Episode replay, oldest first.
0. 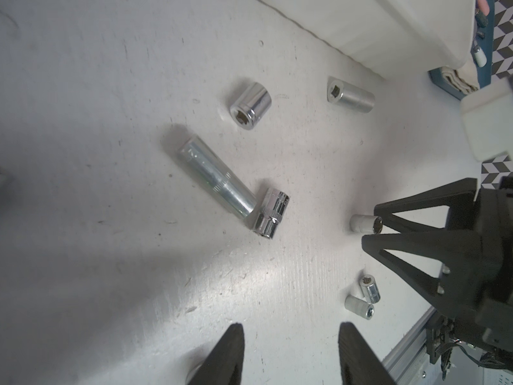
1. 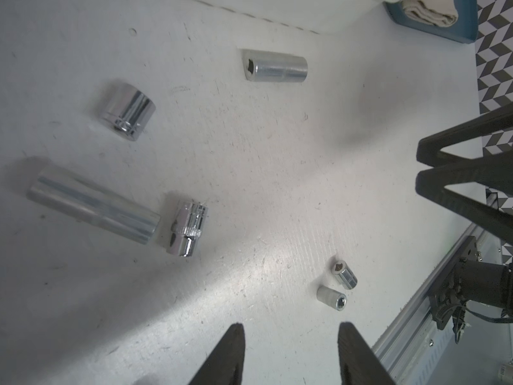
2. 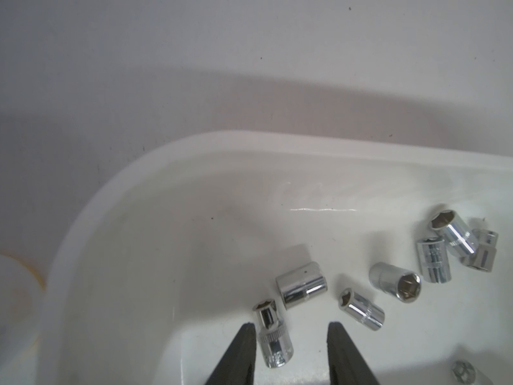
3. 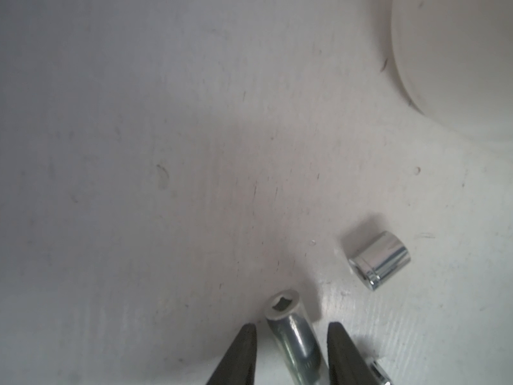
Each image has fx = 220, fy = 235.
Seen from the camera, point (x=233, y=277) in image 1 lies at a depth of 151 millimetres.
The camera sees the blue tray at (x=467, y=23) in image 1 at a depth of 356 millimetres.
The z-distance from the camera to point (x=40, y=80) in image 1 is 111 millimetres.
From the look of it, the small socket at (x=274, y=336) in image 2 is 123 millimetres from the camera.
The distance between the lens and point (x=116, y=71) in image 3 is 83 millimetres.
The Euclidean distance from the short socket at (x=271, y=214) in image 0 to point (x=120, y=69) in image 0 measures 102 millimetres.
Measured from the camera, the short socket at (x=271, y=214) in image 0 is 137 millimetres away.
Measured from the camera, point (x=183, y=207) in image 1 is 129 millimetres away.
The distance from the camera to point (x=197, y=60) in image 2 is 140 millimetres.
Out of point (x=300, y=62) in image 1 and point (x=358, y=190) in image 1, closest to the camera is point (x=300, y=62) in image 1.
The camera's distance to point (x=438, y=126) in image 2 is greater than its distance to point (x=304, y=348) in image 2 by 26 millimetres.
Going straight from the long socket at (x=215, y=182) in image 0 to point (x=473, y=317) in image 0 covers 188 millimetres.
